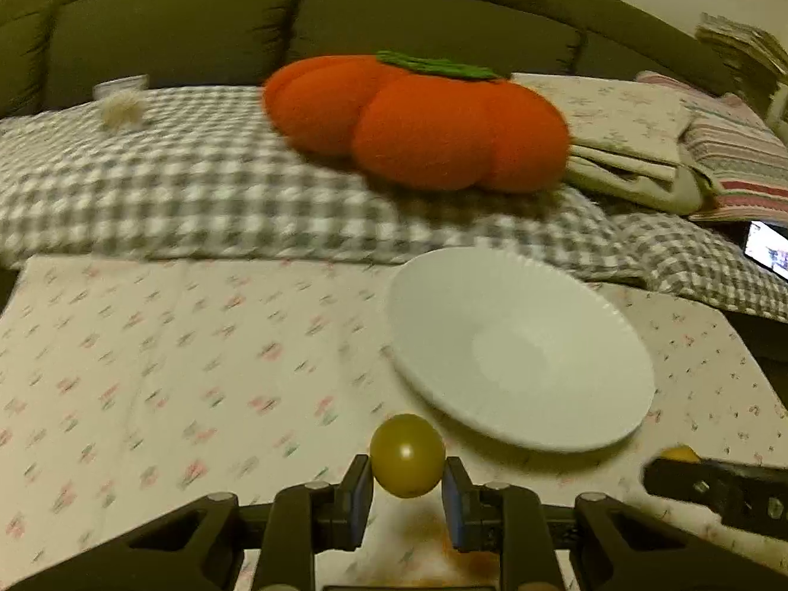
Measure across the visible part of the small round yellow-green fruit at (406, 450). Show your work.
Real span ≈ 3.0 cm
Edge pixels: (397, 414), (418, 496)
Span in the image = √((418 - 397)² + (496 - 414)²) = 85 px
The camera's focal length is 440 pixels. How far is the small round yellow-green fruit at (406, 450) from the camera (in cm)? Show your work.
Distance = focal length · real span / span in the image = 440 · 3.0 / 85 = 15.5 cm
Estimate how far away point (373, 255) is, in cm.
38.8
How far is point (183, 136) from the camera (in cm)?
41.2
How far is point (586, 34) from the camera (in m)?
0.705
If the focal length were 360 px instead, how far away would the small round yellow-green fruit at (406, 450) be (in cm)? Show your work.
Distance = focal length · real span / span in the image = 360 · 3.0 / 85 = 12.7 cm
